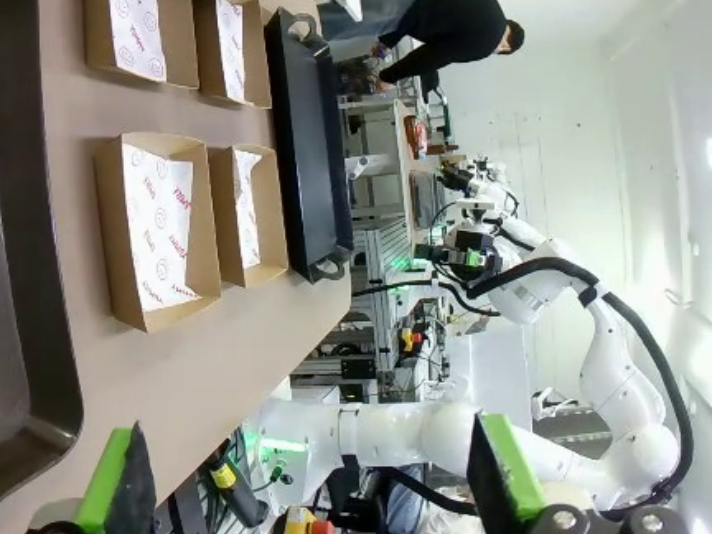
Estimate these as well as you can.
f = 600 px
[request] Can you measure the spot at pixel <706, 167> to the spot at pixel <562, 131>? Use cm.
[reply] 152.2 centimeters
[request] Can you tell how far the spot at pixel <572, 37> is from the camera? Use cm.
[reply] 452.1 centimeters
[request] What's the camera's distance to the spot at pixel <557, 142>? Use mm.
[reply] 4784 millimeters
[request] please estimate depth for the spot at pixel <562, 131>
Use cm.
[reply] 475.1 centimeters
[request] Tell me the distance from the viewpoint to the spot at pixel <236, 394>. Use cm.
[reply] 60.6 centimeters
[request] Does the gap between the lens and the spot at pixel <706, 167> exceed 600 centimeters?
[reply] no
